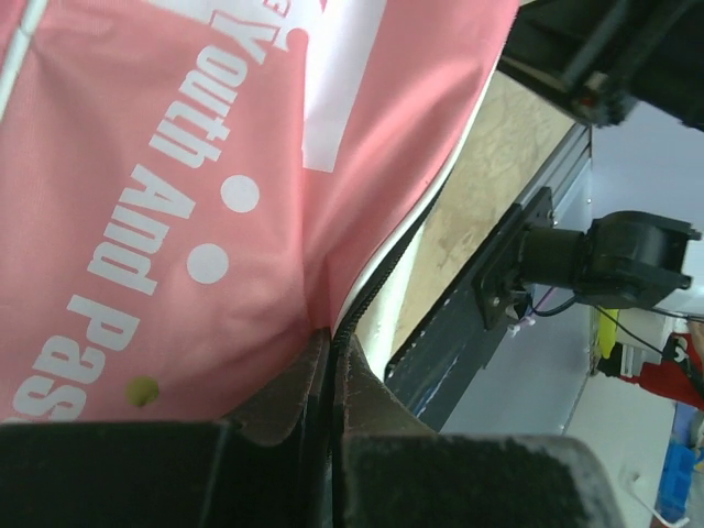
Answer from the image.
Now find how far the surface at 272,384 is from the surface at 431,254.
Options: 14cm | 8cm | 4cm | 27cm
Answer:
27cm
Say how far the surface at 682,385 is from the surface at 62,264.
Options: 161cm | 230cm
Answer:
161cm
What's the range from the camera to the surface at 431,254?
Options: 16cm | 35cm | 23cm
Answer:
35cm
Is the surface at 682,385 further away from the camera than the surface at 348,179?
Options: Yes | No
Answer:
Yes
